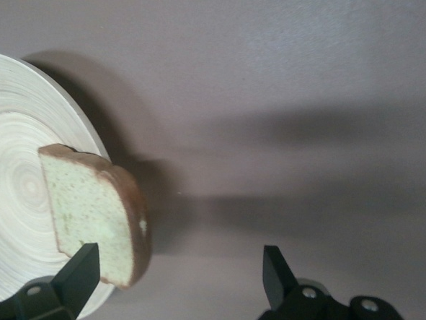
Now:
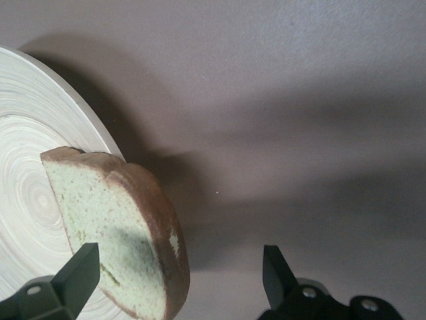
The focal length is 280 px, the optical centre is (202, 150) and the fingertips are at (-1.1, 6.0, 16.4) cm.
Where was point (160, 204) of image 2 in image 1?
[136, 197]
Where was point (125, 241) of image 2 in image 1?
[105, 223]
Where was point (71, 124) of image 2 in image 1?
[68, 127]
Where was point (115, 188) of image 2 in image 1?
[104, 183]
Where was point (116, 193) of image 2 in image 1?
[104, 186]
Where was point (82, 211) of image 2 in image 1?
[71, 197]
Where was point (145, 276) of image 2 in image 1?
[119, 249]
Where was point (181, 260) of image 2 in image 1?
[147, 238]
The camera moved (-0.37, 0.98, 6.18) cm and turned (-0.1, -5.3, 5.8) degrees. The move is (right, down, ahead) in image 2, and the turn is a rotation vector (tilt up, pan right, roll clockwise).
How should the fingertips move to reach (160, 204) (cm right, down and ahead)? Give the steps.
Same point in image 1: (136, 197)
Lens distortion: small
With the camera's turn undone = (136, 197) rotated by (0.1, 5.3, -5.8) degrees = (168, 201)
Disparity in x = 168 − 160 = 8 px, too small to triangulate
Estimated depth ≈ 15.5 cm
Right of the camera = (x − centre x) × depth / focal length = (160 − 202) × 15.5 / 280 = -2.3 cm
Down from the camera = (y − centre y) × depth / focal length = (204 − 150) × 15.5 / 280 = 3.0 cm
From the fingertips = (right, down, depth) − fingertips = (-2.3, 3.0, 15.5) − (-1.1, 6.0, 16.4) = (-1.2, -3.0, -0.9) cm
Would the fingertips close on that exact spot? no
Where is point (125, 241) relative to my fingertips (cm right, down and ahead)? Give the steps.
Same point in image 1: (105, 223)
Lens distortion: small
With the camera's turn undone = (105, 223) rotated by (0.1, 5.3, -5.8) degrees = (141, 228)
Disparity in x = 141 − 125 = 16 px
Pixels from centre = 141 − 202 = -61 px
Depth = (focal length × move right − pixels from centre × move ahead) / disparity = (280 × (-0.37) − (-61) × 6.18) / 16 = (-103.6 − (-376.98)) / 16 = 273.38 / 16 = 17.1 cm
Right of the camera = (x − centre x) × depth / focal length = (125 − 202) × 17.1 / 280 = -4.7 cm
Down from the camera = (y − centre y) × depth / focal length = (241 − 150) × 17.1 / 280 = 5.6 cm
From the fingertips = (right, down, depth) − fingertips = (-4.7, 5.6, 17.1) − (-1.1, 6.0, 16.4) = (-3.6, -0.4, 0.7) cm
Would the fingertips close on that exact spot? maybe
